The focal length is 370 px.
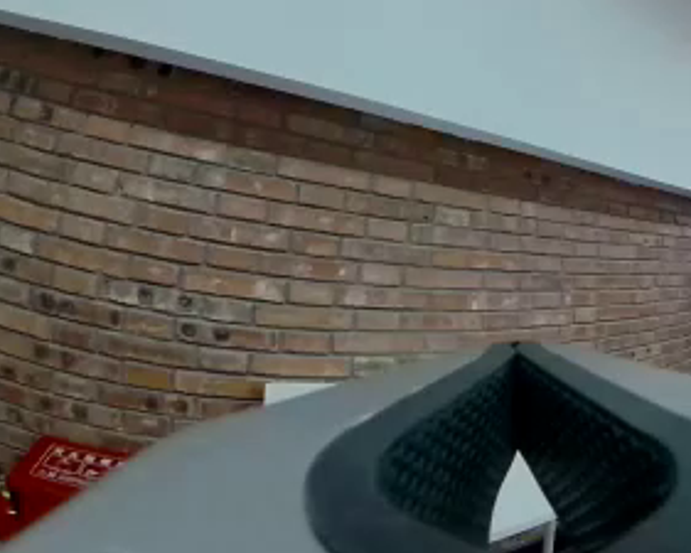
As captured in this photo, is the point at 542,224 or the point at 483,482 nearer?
the point at 483,482

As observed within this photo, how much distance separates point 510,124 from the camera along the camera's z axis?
87.3cm

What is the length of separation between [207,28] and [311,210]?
1.576ft

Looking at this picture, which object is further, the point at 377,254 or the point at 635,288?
the point at 635,288

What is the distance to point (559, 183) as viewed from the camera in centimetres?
106.8

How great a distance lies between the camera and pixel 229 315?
94.3cm

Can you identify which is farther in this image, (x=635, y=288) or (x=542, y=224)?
(x=635, y=288)

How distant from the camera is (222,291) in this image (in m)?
0.936

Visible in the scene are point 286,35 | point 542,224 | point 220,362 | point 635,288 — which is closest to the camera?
point 286,35

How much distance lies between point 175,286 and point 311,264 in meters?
0.314

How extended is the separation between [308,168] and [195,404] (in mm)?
618

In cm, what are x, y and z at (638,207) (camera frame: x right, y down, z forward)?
(111.9, -20.6, 113.7)

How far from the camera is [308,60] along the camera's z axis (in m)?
0.777

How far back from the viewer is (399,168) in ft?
3.209

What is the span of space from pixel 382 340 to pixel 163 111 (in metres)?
0.769

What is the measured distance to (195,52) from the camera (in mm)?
741

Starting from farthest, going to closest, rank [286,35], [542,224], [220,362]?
[542,224] → [220,362] → [286,35]

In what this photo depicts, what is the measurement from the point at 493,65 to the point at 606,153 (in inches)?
19.66

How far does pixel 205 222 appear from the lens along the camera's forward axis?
0.919m

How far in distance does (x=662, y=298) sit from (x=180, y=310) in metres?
1.645

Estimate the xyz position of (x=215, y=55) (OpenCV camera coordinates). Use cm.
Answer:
(-31.3, -44.1, 74.7)

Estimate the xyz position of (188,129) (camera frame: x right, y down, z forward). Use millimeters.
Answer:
(-396, -323, 892)

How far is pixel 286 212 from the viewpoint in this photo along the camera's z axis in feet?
3.106
